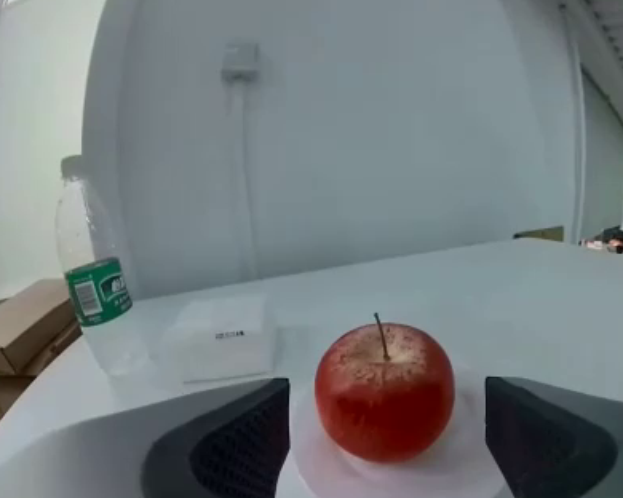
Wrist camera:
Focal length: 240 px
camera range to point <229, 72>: 50 cm
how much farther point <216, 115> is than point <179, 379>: 30 cm
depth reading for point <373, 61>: 56 cm
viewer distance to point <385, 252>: 67 cm
